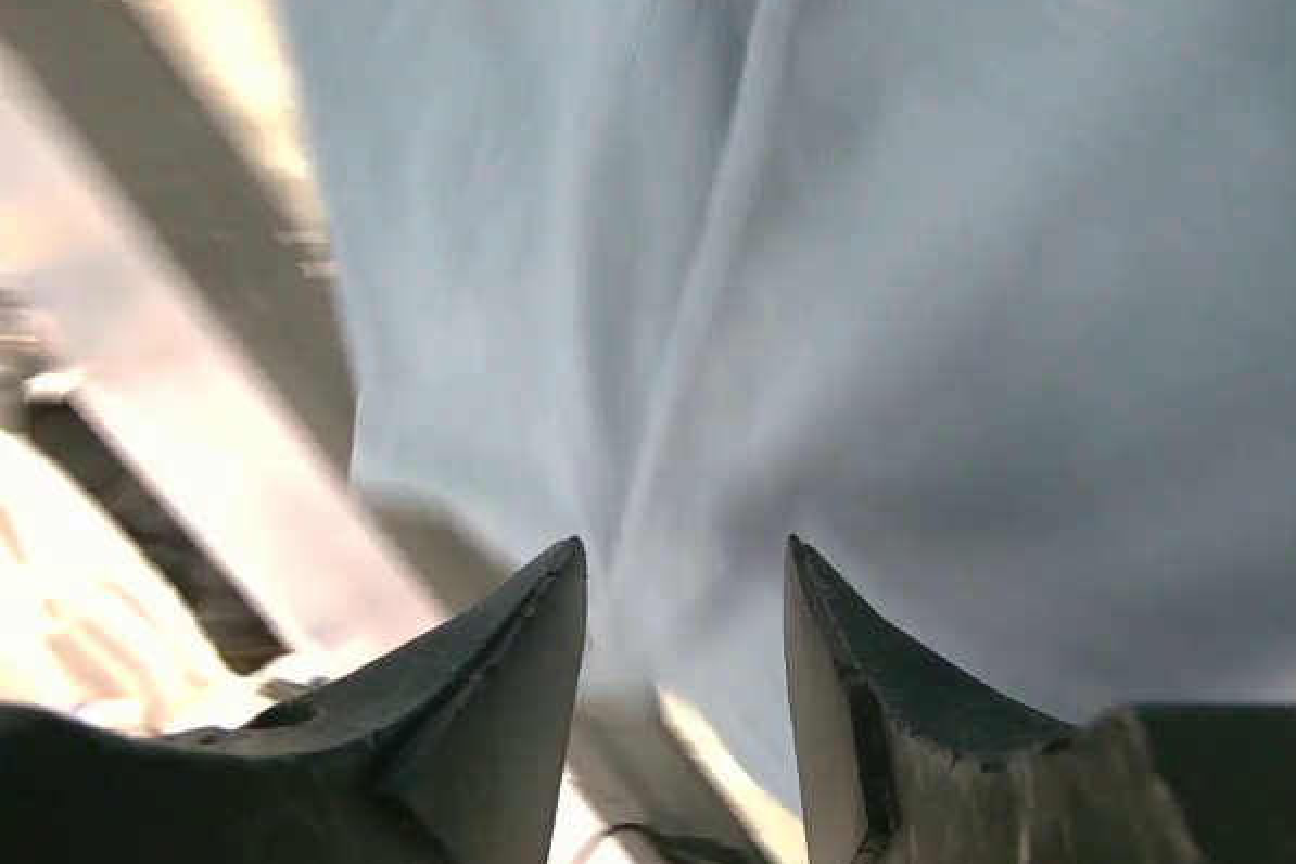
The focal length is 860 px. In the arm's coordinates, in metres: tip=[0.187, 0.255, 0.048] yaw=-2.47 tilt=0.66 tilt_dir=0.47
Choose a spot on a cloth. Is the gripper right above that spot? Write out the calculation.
Cloth: pixel (958, 263)
Where the gripper would land: (773, 471)
Error right in the picture ≈ 0.025 m
Error up in the picture ≈ 0.051 m
Picture right, in the arm's axes = (cos(yaw), sin(yaw)) = (cos(-2.47), sin(-2.47)) = (-0.783, -0.622)
Picture up, in the arm's axes = (-sin(yaw), cos(yaw)) = (0.622, -0.783)
Move = error right × picture right + error up × picture up = 0.025 × (-0.783, -0.622) + 0.051 × (0.622, -0.783) = (0.012, -0.055) m
Goal = tip + move = (0.187, 0.255) + (0.012, -0.055) = (0.199, 0.200) m
Length of the move = √(0.012² + (-0.055)²) = 0.056 m
Lined up (within 0.02 m)? 0.056 ≥ 0.02, so no
